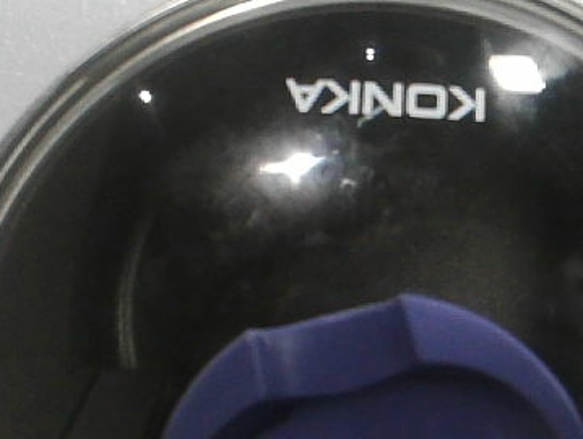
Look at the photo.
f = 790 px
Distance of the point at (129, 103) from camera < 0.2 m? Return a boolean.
True
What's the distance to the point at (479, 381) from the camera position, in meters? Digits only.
0.093
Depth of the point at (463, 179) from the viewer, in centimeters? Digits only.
14.3
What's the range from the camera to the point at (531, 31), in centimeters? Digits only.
14.3
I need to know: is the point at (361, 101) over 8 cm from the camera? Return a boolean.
True
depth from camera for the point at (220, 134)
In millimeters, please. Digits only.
151
